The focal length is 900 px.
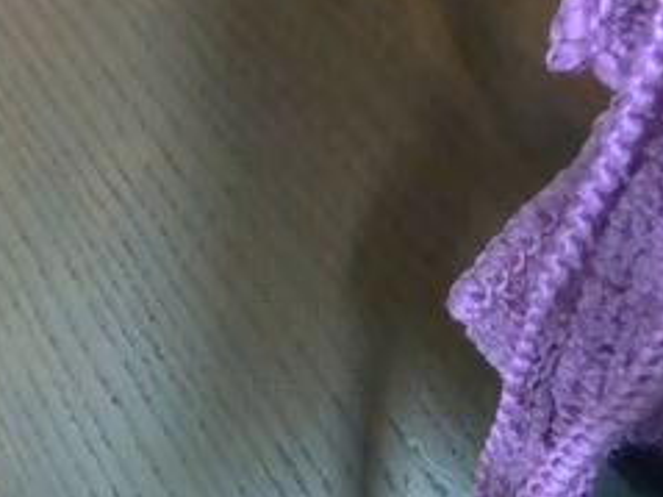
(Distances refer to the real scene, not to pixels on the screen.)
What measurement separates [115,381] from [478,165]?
0.073m

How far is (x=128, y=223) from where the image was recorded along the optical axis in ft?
0.500

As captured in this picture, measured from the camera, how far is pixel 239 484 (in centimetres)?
14.0

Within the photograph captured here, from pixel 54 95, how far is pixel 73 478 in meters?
0.070

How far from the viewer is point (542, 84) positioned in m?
0.119

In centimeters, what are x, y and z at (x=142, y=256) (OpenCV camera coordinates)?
(-3.2, 0.1, 15.1)

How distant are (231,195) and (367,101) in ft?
0.089

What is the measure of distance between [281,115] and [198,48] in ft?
0.068

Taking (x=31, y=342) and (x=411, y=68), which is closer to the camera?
(x=411, y=68)

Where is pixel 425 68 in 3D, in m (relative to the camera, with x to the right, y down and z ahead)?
(0.013, -0.025, 0.127)

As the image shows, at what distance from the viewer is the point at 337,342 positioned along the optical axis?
0.435 ft

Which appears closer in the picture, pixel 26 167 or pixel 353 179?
pixel 353 179

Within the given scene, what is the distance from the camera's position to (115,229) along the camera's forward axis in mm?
154

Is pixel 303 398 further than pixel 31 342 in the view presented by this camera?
No

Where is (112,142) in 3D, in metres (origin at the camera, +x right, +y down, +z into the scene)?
(-0.039, -0.019, 0.155)

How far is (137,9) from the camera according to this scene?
0.504 ft

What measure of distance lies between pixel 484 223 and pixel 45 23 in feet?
0.309

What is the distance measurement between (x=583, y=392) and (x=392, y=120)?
0.046 meters

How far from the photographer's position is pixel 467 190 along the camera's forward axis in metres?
0.123

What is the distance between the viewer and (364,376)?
130 millimetres

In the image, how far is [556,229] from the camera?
11.1 cm
